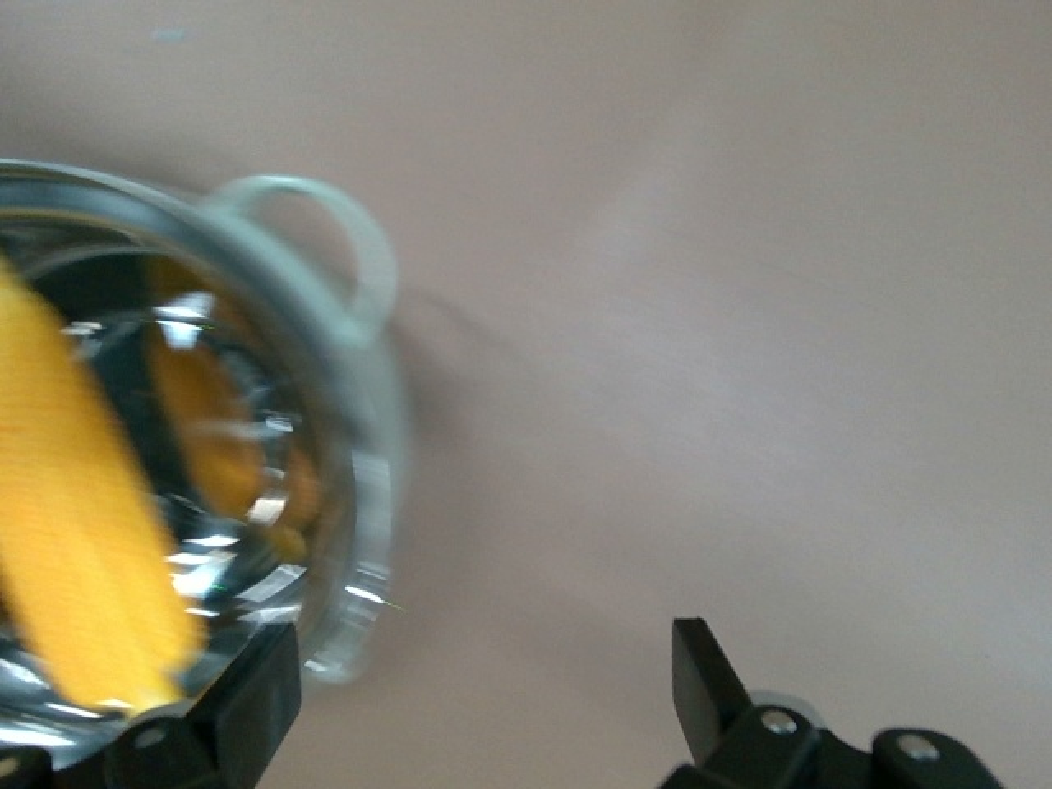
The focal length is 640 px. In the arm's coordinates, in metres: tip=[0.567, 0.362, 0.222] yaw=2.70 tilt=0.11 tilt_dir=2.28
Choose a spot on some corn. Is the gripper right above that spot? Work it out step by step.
Corn: pixel (96, 609)
Going straight down, the gripper lands at: (470, 437)
Offset right in the image ~ -0.136 m
Offset up in the image ~ -0.023 m
Image right, in the arm's axes = (cos(yaw), sin(yaw)) = (cos(2.70), sin(2.70)) = (-0.904, 0.427)
Image up, in the arm's axes = (-sin(yaw), cos(yaw)) = (-0.427, -0.904)
Move = offset right * image right + offset up * image up = -0.136 * (-0.904, 0.427) + (-0.023) * (-0.427, -0.904) = (0.133, -0.037) m
Target = tip + move = (0.567, 0.362) + (0.133, -0.037) = (0.700, 0.325) m
Distance to move = sqrt(0.133**2 + (-0.037)**2) = 0.138 m
Lined up (within 0.02 m)? 0.138 >= 0.02, so no
